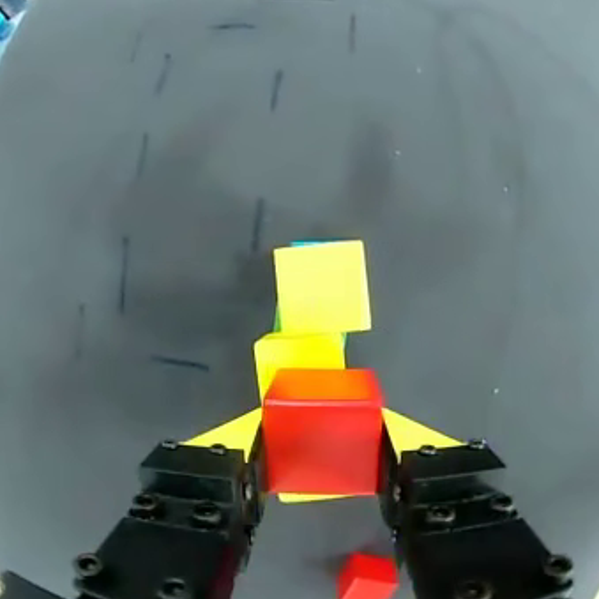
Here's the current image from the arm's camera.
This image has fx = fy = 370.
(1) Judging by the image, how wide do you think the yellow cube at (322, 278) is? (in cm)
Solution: around 3.0 centimeters
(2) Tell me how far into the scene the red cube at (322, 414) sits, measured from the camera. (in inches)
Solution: around 3.7 inches
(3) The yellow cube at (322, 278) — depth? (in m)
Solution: around 0.124 meters
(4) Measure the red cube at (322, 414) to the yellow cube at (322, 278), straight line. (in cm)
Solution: around 4.6 centimeters
